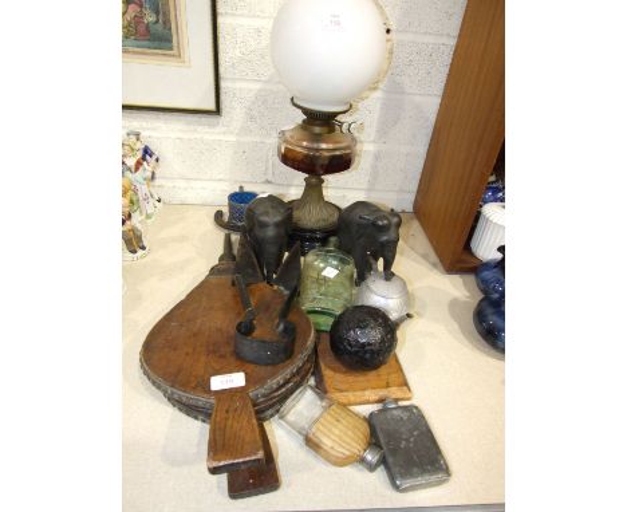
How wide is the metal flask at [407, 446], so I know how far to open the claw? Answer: 2.8 inches
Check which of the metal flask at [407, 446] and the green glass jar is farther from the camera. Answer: the green glass jar
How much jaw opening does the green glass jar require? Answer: 3.3 inches
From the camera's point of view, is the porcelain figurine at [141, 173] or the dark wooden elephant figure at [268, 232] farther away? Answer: the porcelain figurine
